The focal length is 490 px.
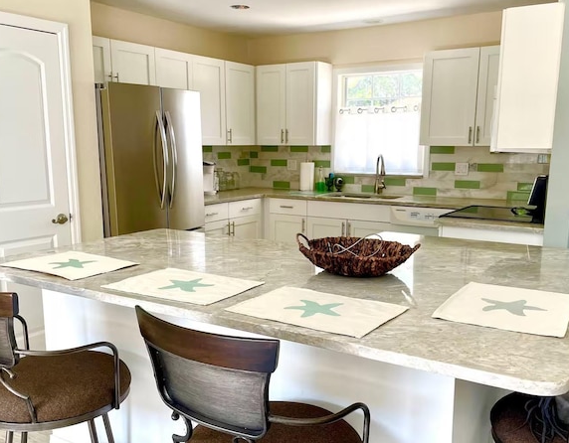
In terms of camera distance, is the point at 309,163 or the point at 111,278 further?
the point at 309,163

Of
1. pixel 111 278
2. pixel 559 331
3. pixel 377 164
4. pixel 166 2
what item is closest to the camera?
pixel 559 331

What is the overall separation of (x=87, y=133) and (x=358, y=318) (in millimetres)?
2687

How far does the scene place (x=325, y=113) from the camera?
4905 millimetres

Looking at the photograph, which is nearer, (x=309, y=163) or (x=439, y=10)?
(x=439, y=10)

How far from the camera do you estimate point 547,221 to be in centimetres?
269

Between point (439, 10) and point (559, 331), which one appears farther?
point (439, 10)

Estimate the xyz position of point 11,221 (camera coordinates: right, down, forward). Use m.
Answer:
(-1.60, 0.00, 2.92)

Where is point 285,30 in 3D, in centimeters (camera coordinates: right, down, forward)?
(2, -190, 487)

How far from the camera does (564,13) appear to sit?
2.40 meters

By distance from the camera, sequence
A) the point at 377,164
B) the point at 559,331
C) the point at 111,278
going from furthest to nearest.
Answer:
the point at 377,164 → the point at 111,278 → the point at 559,331

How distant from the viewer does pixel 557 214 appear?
2.66 meters

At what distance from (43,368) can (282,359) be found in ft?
2.58

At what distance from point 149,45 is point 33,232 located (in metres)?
2.10

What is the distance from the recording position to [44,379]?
1.55 meters

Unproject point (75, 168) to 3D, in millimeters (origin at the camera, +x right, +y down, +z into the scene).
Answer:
(-1355, -345, 3206)

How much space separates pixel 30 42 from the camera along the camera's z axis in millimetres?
2896

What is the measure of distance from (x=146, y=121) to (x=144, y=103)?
4.8 inches

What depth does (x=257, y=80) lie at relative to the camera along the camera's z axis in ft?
16.5

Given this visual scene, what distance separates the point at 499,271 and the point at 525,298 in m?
0.33

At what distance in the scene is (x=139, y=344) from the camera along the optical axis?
72.7 inches

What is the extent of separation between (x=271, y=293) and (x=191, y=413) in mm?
417

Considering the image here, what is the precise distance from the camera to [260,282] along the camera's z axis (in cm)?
156
